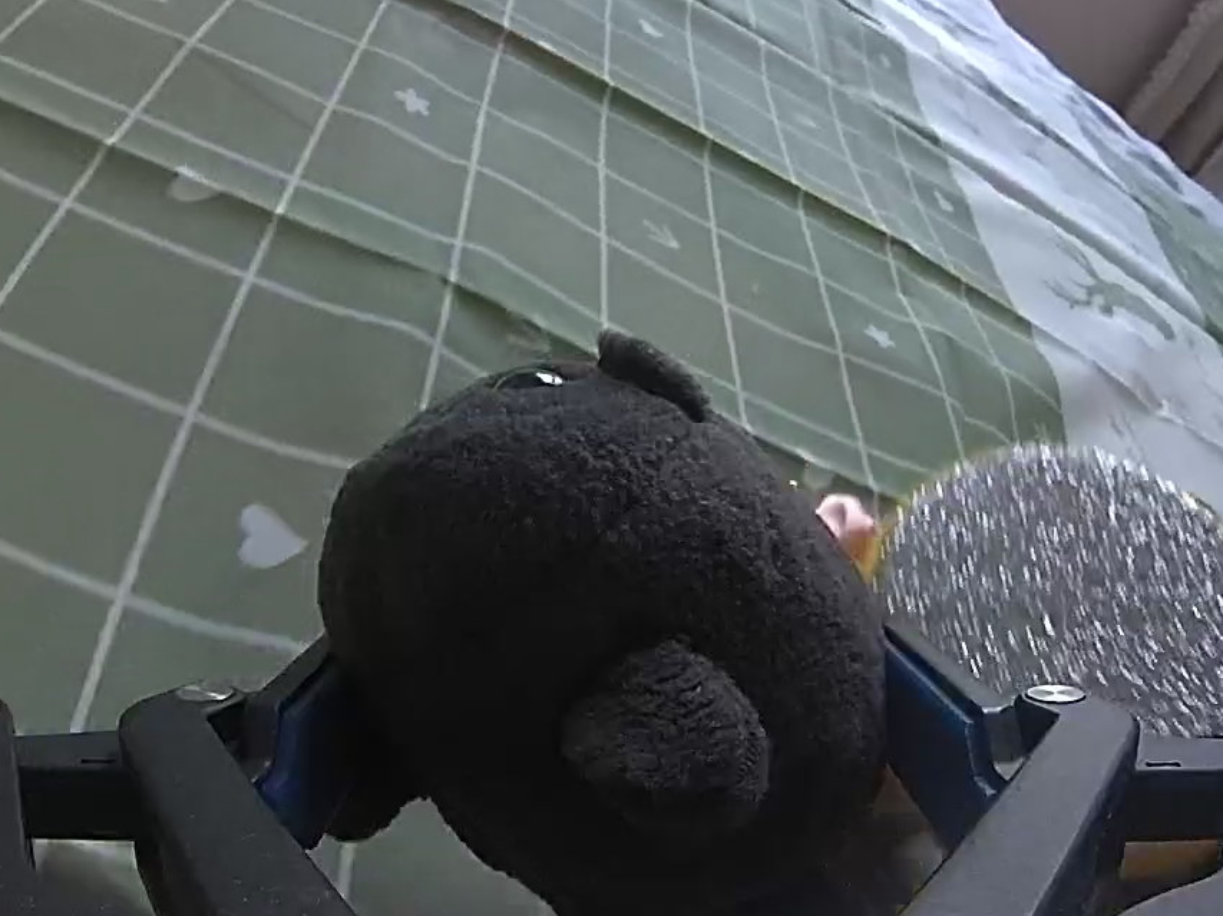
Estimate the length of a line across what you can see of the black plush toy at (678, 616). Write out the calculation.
Actual size ~ 5.3 cm
Opposite edges: (425, 798), (819, 515)
Size in the image = sqrt((819 - 425)**2 + (798 - 515)**2) = 485 px
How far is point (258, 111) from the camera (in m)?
0.305
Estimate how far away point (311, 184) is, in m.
0.293
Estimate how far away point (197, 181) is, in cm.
26.7
